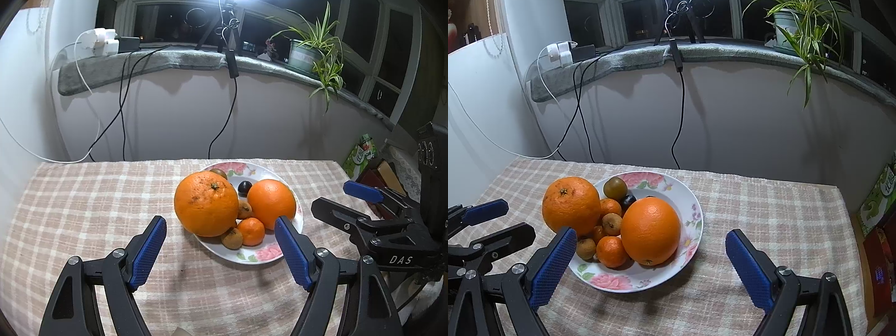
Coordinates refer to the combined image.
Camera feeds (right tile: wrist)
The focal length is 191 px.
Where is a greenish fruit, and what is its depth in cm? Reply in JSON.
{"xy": [615, 187], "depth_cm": 25.6}
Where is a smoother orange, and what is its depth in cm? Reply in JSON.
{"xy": [650, 230], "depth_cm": 17.4}
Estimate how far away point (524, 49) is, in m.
0.41
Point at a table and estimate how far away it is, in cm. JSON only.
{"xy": [757, 216], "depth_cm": 23.3}
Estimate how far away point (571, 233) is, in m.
0.11
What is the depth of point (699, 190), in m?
0.29
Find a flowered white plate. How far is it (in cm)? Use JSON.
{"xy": [689, 198], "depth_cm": 24.1}
